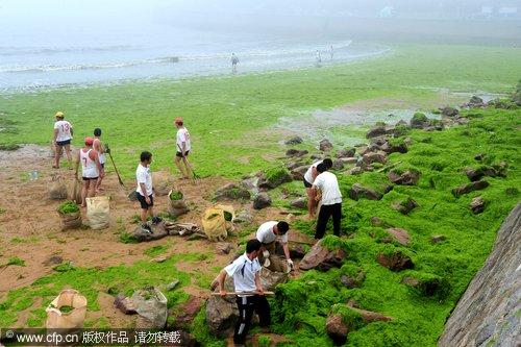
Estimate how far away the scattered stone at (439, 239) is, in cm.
1124.2
